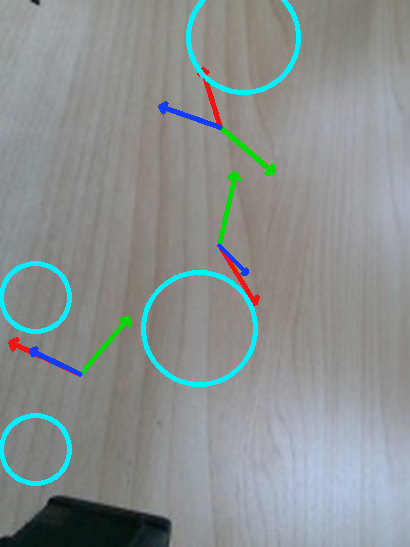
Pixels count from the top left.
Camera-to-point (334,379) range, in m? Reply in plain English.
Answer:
In this image, the depth of point (334,379) is roughly 0.212 meters.
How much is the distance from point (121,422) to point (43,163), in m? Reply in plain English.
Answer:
The distance of point (121,422) from point (43,163) is about 0.070 meters.
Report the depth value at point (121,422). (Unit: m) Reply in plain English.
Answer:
Point (121,422) lies at roughly 0.143 meters from the camera.
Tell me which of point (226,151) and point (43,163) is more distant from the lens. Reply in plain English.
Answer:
Between point (226,151) and point (43,163), the one lying at greater depth is point (226,151).
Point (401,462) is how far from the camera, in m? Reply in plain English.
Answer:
Point (401,462) has a depth from the camera of 0.240 meters.
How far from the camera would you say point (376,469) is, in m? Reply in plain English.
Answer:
The camera is separated from point (376,469) by 0.226 meters.
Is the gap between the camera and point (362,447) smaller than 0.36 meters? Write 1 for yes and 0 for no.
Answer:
1
